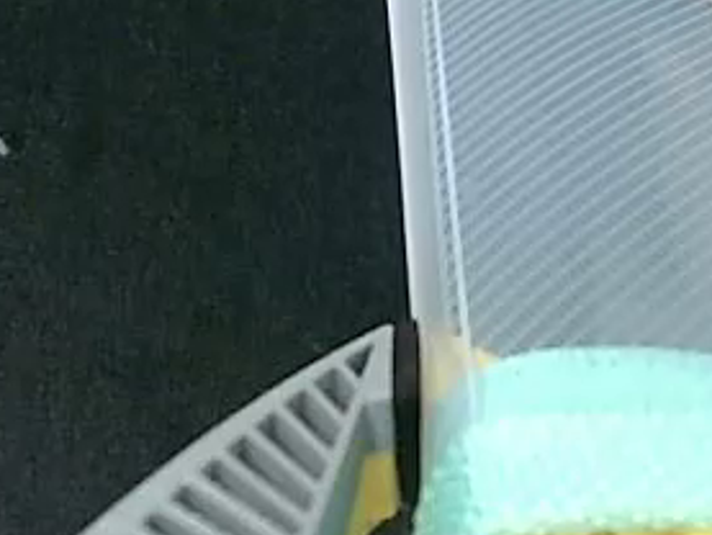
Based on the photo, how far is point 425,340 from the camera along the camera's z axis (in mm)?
136

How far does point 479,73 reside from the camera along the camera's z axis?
185 mm

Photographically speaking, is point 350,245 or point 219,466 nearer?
point 219,466

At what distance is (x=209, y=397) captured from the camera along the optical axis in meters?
0.262

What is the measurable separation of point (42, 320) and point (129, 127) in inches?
1.77

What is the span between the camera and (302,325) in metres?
0.262

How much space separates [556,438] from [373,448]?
0.023 m

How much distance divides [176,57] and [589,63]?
0.333ft

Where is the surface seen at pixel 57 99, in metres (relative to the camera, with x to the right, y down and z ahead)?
(-0.063, -0.036, 0.255)

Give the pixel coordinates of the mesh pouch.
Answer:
(654, 145)

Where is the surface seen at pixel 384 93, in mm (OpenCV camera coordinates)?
(6, -38, 258)

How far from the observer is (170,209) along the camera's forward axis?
0.258m

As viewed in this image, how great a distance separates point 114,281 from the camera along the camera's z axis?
10.20 inches

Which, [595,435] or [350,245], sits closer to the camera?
[595,435]

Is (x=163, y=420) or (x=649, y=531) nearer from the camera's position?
(x=649, y=531)

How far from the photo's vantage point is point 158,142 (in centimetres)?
25.7

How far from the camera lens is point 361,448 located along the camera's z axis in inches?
4.63
